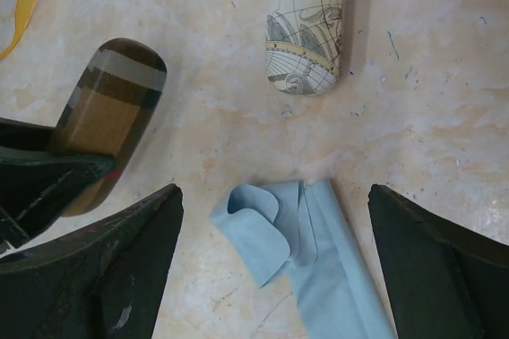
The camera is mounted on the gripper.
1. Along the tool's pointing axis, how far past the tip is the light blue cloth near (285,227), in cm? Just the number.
4.9
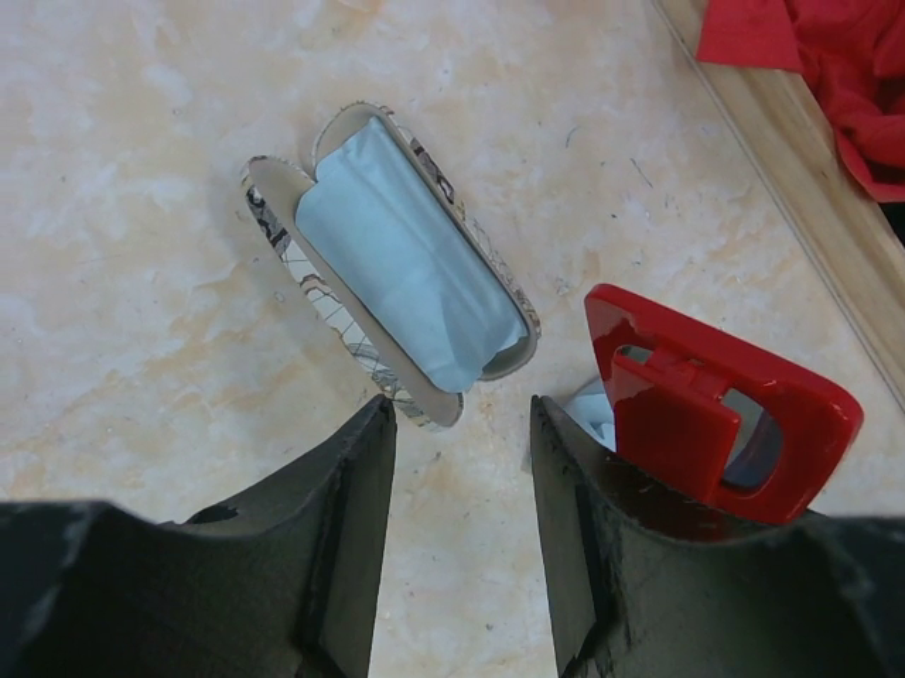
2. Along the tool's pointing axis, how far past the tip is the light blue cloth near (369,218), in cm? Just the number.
15.9
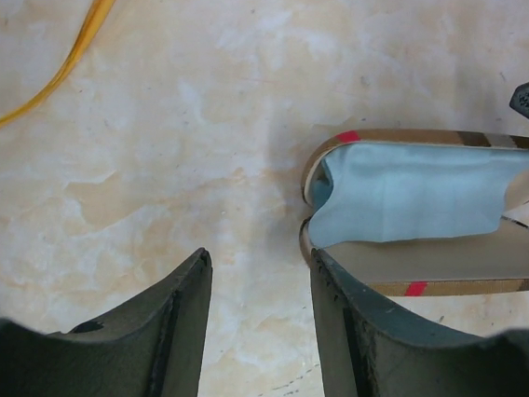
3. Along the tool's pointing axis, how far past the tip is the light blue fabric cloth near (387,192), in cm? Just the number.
7.0
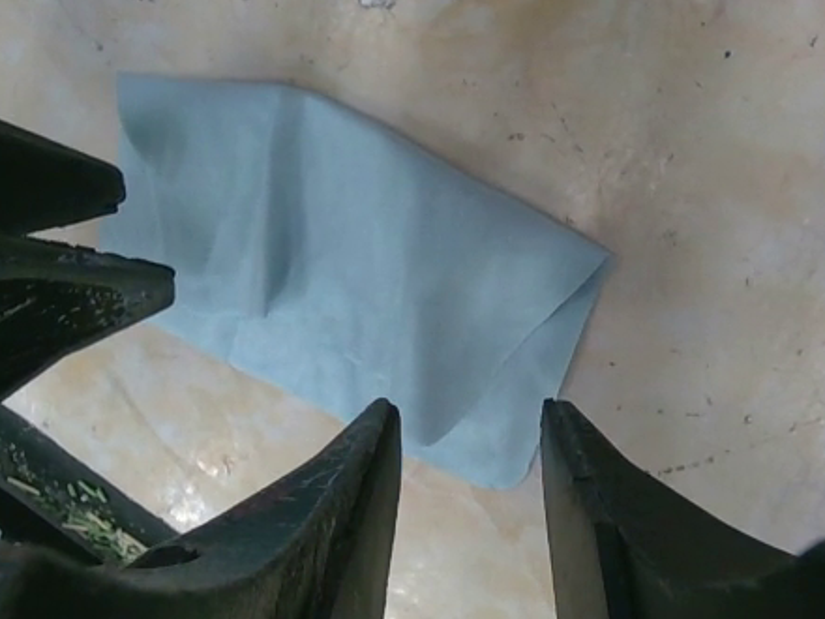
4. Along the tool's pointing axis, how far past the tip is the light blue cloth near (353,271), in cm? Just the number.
4.8
